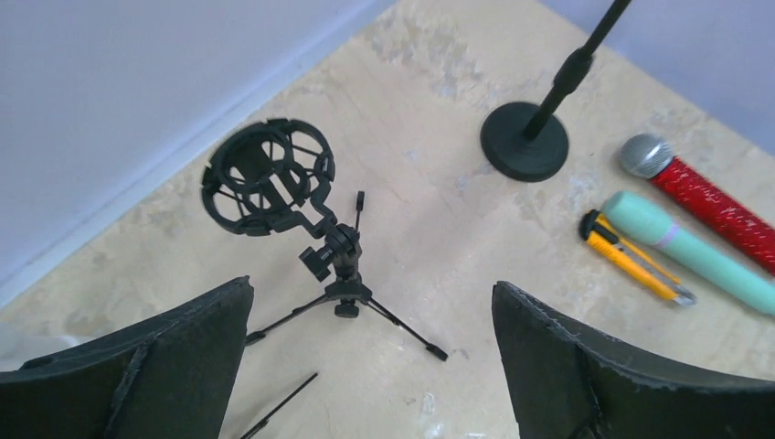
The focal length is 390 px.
### Would pushing the teal microphone @ 636,217 toward the gripper mean moving it rightward in the camera's view?
No.

### Viewed in portrait after a clockwise quarter-turn, does the stand @ 523,137 lie toward the bottom or top?
Bottom.

### Suppose two grippers wait at opposite side edges of the image. Which one, left or right, has the longer reach to the stand @ 523,137?
Left.

